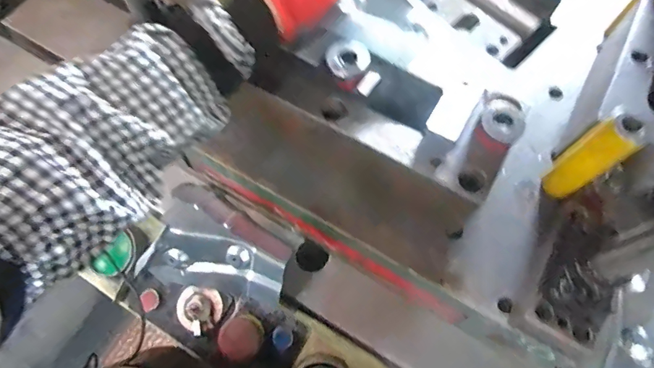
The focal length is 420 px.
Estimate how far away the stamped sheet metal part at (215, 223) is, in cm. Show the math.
Edge pixels: (161, 219), (287, 260)
True size ≈ 19.2 cm
Apparent size = √((287 − 161)² + (260 − 219)²) = 133 px
Distance from the camera = focal length × true size ÷ apparent size = 420 × 19.2 ÷ 133 = 60.6 cm
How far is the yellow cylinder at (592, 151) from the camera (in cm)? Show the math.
Edge pixels: (542, 188), (641, 121)
True size ≈ 13.5 cm
Apparent size = √((641 − 542)² + (188 − 121)²) = 120 px
Distance from the camera = focal length × true size ÷ apparent size = 420 × 13.5 ÷ 120 = 47.2 cm
